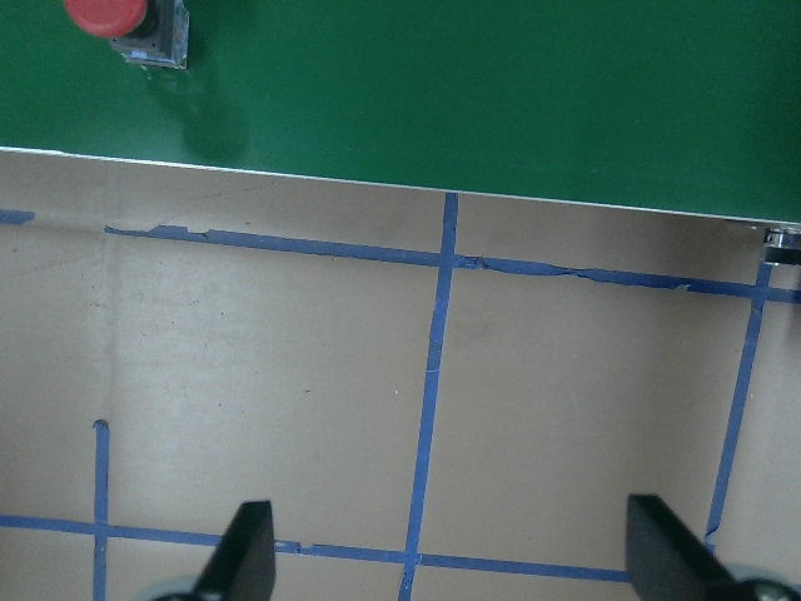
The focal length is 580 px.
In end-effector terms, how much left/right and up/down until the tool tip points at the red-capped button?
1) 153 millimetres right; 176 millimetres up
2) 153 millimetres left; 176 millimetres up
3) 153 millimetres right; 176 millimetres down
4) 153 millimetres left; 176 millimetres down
2) 153 millimetres left; 176 millimetres up
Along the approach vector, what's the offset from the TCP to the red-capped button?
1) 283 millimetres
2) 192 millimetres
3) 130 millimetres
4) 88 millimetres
3) 130 millimetres
